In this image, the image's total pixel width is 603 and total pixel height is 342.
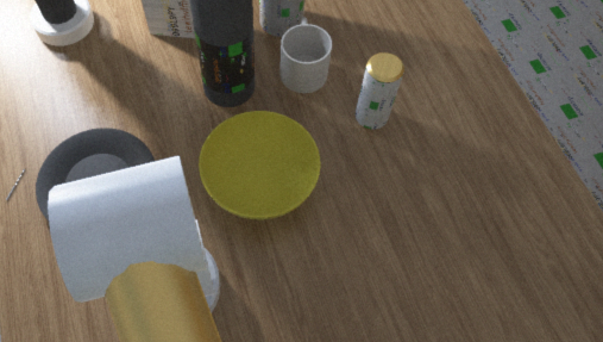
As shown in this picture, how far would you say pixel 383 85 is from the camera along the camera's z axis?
2.773 ft

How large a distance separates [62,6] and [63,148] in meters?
0.256

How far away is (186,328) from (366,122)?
1.870 feet

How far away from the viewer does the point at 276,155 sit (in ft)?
3.007

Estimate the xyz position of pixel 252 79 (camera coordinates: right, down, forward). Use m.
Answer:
(-0.079, -0.149, 0.940)

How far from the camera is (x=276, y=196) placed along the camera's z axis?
2.902ft

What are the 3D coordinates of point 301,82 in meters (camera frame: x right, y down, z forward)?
(0.000, -0.144, 0.956)

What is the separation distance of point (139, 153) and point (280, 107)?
0.792 feet

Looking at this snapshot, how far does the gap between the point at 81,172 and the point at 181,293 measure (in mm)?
519

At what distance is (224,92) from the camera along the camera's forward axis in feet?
3.027

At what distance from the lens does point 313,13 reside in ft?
3.494

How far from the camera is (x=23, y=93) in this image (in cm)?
95.3

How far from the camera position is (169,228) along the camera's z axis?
0.431 metres

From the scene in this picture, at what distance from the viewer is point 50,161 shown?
87.8 cm
